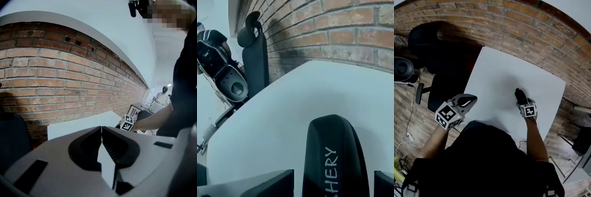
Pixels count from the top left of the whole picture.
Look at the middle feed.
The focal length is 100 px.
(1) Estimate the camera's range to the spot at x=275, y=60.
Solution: Maybe 1025 millimetres.
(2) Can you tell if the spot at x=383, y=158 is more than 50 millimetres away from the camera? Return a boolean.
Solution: true
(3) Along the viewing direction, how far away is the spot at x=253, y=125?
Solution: Maybe 287 millimetres.
